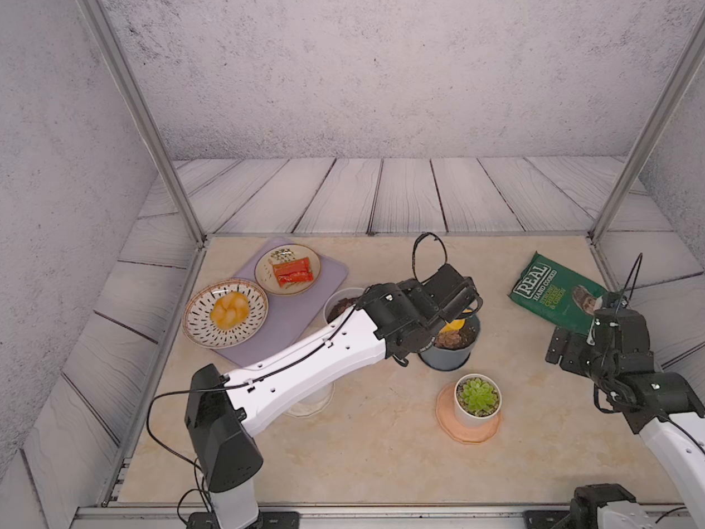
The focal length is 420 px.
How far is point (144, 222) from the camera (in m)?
1.00
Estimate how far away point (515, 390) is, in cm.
93.2
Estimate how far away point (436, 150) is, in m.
1.06
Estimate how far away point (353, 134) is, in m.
1.03
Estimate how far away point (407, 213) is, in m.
1.21
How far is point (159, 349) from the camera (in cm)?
105.2
